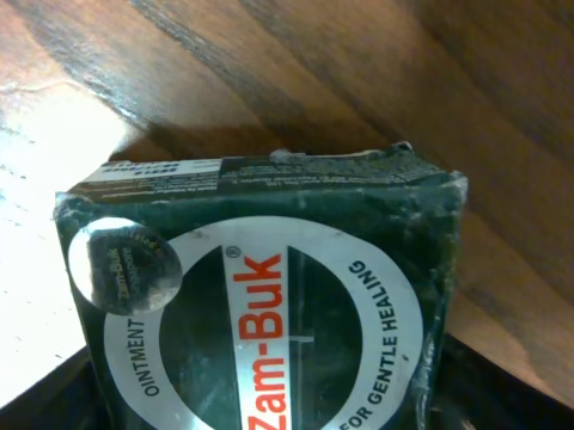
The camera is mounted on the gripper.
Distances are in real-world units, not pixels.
The distance of the point at column 99, row 98 from the point at column 280, row 271 is about 48 millimetres.
Straight-line distance, the point at column 165, row 344 to the point at column 472, row 238: 70 millimetres.
From the lens, the point at column 165, row 344 is about 64 millimetres away.
The point at column 510, row 169 has a depth from the camera of 85 millimetres.
distance from the point at column 72, row 147 to the point at column 221, row 352 is roughly 50 millimetres
